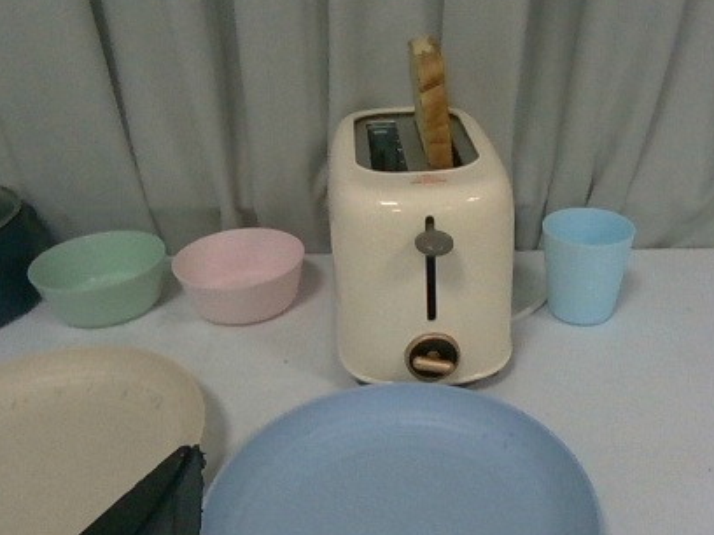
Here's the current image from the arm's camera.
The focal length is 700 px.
Question: Give the pixel coordinates of a beige plate.
Answer: (0, 458)

Question: Depth estimate for the spot at pixel (200, 362), please. No need to be exact. Write numbers in words.
Answer: Fifty-eight centimetres

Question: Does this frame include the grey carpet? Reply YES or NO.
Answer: NO

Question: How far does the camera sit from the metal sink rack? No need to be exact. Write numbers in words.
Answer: Not in frame

